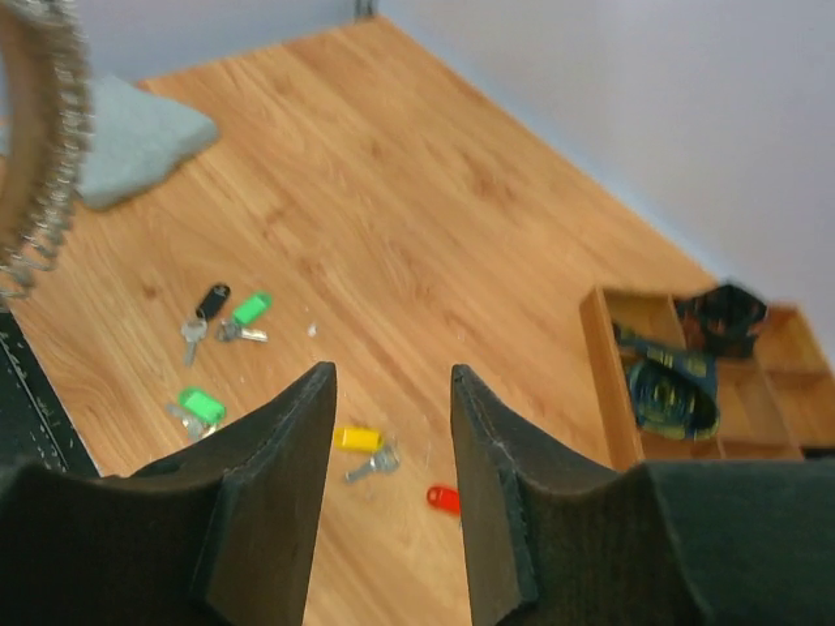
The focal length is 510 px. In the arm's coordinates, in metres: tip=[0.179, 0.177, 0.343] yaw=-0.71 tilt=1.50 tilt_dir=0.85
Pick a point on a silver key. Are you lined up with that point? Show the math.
Silver key: pixel (192, 331)
Spot straight below the gripper: (331, 571)
Offset right in the image ≈ -0.160 m
Offset up in the image ≈ 0.212 m
Image right, in the arm's axes = (cos(yaw), sin(yaw)) = (cos(-0.71), sin(-0.71)) = (0.758, -0.652)
Image up, in the arm's axes = (-sin(yaw), cos(yaw)) = (0.652, 0.758)
Move = offset right * image right + offset up * image up = -0.160 * (0.758, -0.652) + 0.212 * (0.652, 0.758) = (0.017, 0.265) m
Target = tip + move = (0.179, 0.177) + (0.017, 0.265) = (0.196, 0.442) m
Distance to move = sqrt(0.017^2 + 0.265^2) = 0.266 m
Lined up (within 0.02 m)? 0.266 >= 0.02, so no
